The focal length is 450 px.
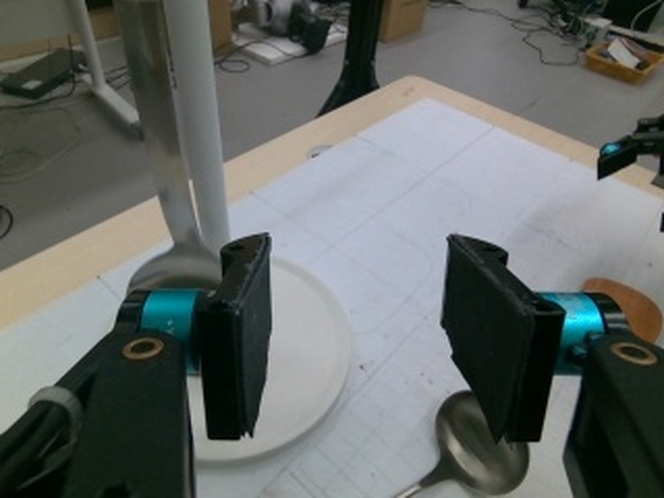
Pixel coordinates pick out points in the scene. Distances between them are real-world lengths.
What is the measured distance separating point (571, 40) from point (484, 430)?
337.4cm

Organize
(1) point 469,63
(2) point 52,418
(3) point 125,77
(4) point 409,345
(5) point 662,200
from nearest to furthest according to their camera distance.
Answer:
(2) point 52,418 < (4) point 409,345 < (5) point 662,200 < (3) point 125,77 < (1) point 469,63

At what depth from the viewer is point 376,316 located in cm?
42.9

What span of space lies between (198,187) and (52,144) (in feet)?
5.614

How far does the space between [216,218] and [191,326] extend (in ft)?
0.691

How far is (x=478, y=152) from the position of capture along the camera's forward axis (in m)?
0.657

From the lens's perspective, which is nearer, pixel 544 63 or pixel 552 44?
pixel 544 63

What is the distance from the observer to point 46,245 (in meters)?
1.275

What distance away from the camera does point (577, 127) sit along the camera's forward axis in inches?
83.05

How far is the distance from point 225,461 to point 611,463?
0.296 metres

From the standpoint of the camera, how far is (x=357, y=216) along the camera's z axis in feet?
1.735

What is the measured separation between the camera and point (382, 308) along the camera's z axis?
436mm

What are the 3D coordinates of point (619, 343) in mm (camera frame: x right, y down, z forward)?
(44, 14, 70)

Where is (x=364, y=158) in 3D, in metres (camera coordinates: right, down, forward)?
(0.043, -0.124, 0.619)

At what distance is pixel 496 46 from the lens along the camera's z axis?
2.760 metres

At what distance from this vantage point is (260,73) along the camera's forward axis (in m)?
2.196

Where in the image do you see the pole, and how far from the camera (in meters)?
[196,125], 0.233 meters

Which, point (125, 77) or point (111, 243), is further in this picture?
point (125, 77)
